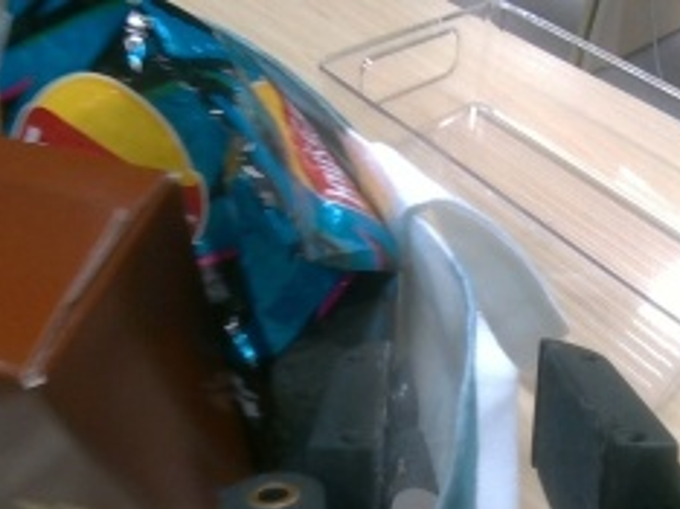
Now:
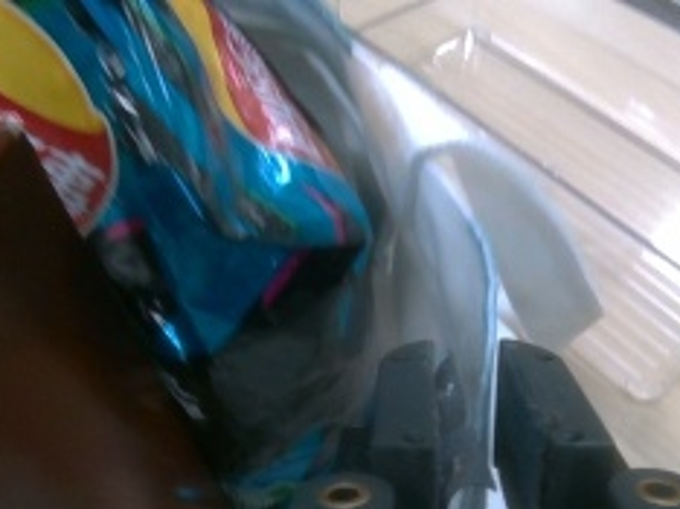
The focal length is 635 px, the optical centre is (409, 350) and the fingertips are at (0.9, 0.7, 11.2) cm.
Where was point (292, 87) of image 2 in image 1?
[337, 155]
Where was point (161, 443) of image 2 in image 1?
[210, 443]
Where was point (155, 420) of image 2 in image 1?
[217, 419]
